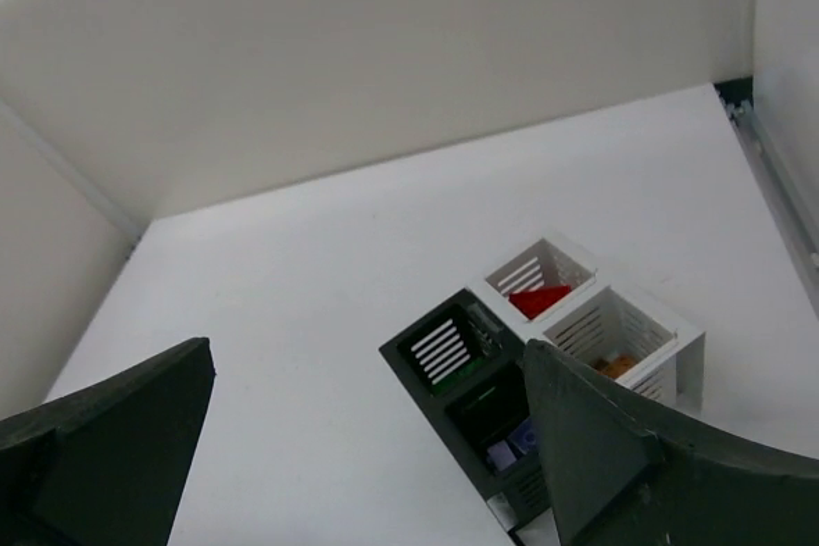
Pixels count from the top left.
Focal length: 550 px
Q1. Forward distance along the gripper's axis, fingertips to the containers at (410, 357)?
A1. It's 21.3 centimetres.

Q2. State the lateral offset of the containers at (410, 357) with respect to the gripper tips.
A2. Roughly 2.7 centimetres to the right.

